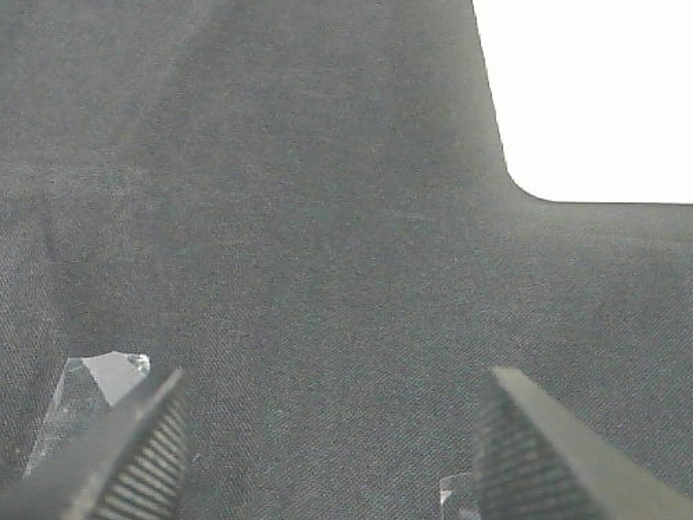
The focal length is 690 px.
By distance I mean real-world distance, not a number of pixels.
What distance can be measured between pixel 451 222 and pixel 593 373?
0.130m

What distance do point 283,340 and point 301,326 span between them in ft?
0.046

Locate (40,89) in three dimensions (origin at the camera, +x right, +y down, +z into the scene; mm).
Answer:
(-237, -133, 534)

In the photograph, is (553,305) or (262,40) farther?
(262,40)

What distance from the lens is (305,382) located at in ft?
1.268

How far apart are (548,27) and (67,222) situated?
38.9cm

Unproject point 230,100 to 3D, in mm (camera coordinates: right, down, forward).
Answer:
(-89, -123, 531)

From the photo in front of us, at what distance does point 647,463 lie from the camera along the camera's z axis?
1.188 feet

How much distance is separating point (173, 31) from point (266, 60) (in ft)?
0.294

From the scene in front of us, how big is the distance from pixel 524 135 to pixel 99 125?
1.021 ft

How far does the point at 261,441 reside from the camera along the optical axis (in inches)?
14.36

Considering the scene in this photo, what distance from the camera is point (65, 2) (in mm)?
608

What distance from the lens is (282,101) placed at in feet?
1.746

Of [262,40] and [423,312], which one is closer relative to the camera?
[423,312]

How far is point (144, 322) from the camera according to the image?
407mm

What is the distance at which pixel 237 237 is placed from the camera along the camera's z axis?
1.472ft

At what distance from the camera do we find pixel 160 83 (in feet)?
1.778

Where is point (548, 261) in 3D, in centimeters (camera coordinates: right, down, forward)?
(12.7, 0.1, 44.3)

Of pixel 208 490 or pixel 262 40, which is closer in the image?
pixel 208 490

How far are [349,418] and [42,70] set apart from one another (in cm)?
38.2

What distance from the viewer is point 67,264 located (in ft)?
1.412
